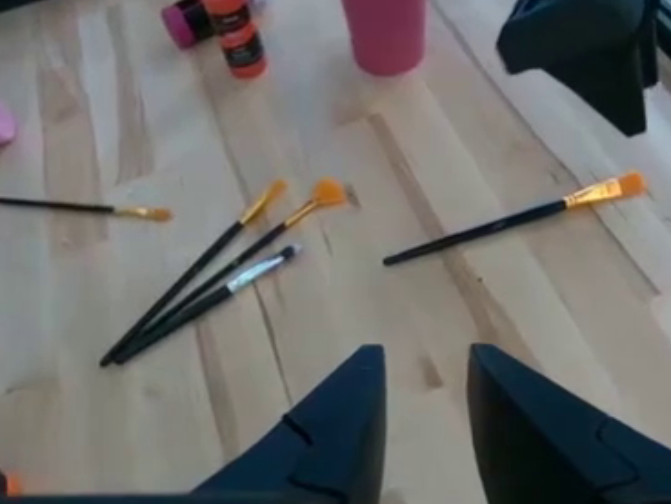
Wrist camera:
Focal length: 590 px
Of the spot at (217, 130) and the spot at (564, 208), the camera is closer to the spot at (564, 208).
Looking through the camera, the spot at (140, 410) is about 35.9 centimetres away.
Between the spot at (564, 208) and the spot at (217, 130), the distance is 27.1 centimetres.
The spot at (40, 142) and the spot at (10, 86) sit about 9.0 centimetres from each other.
The picture puts the spot at (10, 86) at a depth of 55.2 centimetres.
The real-world distance between the spot at (140, 410) and the spot at (151, 231) is approximately 13.2 centimetres.
The distance from the camera to the spot at (151, 231) is 43.4 centimetres.
